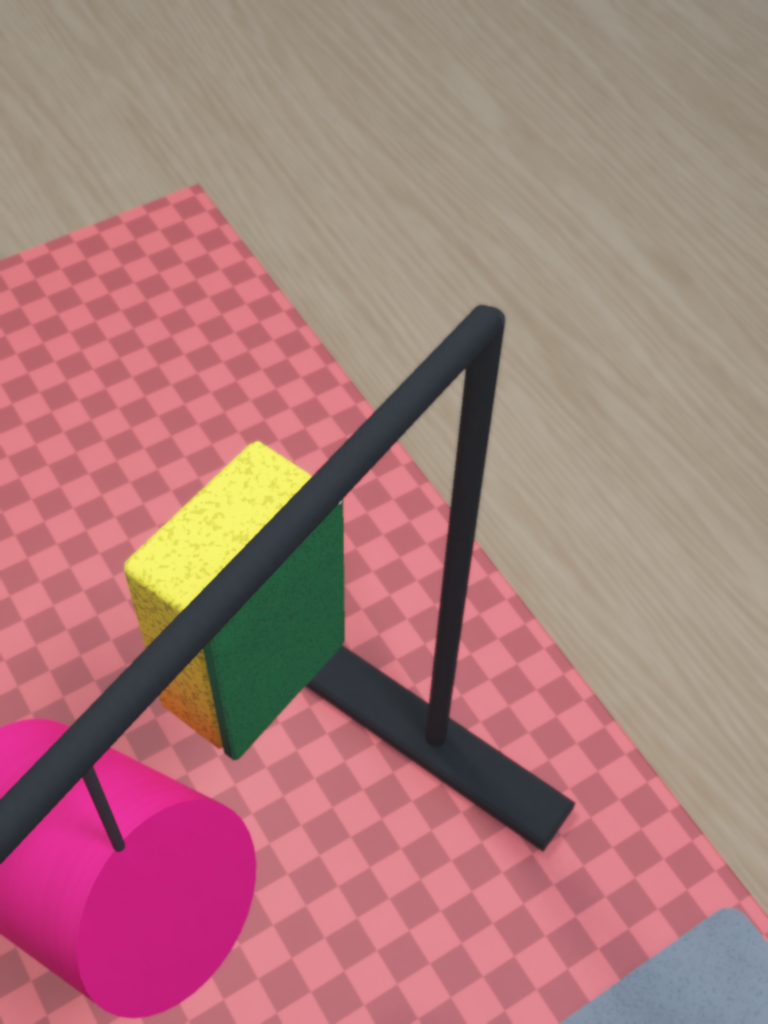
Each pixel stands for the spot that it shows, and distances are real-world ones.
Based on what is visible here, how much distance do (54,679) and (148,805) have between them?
1.100ft

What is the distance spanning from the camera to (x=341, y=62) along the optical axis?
2424 millimetres

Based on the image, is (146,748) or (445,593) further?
(146,748)

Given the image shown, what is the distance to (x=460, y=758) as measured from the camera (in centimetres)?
69.4

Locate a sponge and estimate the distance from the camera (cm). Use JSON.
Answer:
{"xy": [266, 624], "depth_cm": 40.5}

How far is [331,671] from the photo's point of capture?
72.2 centimetres

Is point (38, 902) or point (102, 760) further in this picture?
point (102, 760)

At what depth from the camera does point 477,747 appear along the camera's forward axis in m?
0.70

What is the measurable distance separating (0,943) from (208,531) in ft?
1.17

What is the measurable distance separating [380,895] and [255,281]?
438 mm

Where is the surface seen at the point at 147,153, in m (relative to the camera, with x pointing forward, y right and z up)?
(2.272, -0.414, 0.627)

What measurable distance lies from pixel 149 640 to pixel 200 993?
11.53 inches

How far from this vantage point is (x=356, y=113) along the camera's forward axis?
234.3 cm

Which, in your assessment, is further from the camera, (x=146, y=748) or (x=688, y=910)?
(x=146, y=748)

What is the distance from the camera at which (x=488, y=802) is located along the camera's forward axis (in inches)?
26.80

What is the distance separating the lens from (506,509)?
1.86m

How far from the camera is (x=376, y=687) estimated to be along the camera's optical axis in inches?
28.21

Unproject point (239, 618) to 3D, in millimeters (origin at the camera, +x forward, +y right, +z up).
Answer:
(384, -43, -32)
